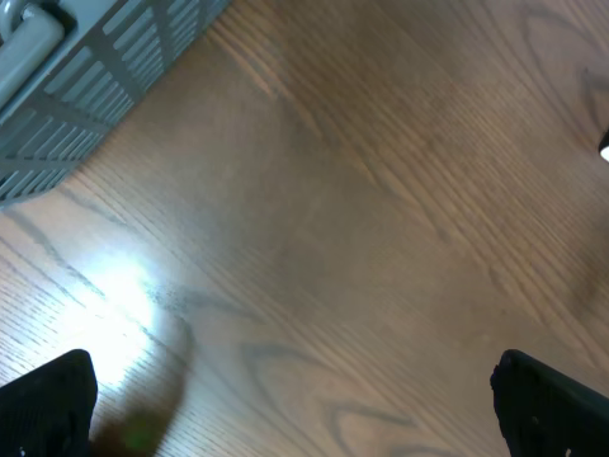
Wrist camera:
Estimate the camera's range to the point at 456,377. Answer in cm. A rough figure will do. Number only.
48
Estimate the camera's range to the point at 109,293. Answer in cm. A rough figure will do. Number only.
38
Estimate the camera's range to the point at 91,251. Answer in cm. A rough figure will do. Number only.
38
